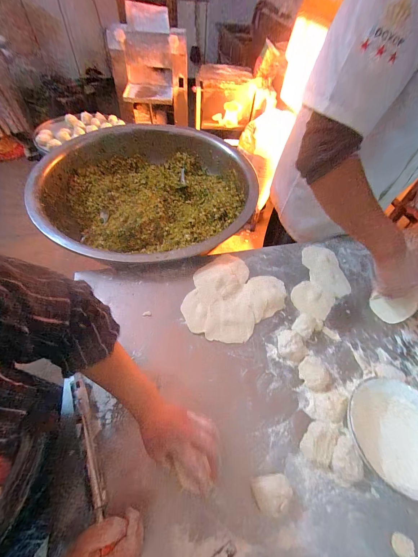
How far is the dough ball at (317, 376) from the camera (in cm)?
49.5
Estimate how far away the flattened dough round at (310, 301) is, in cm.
61.3
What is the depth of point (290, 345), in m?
0.514
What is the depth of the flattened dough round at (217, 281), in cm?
62.2
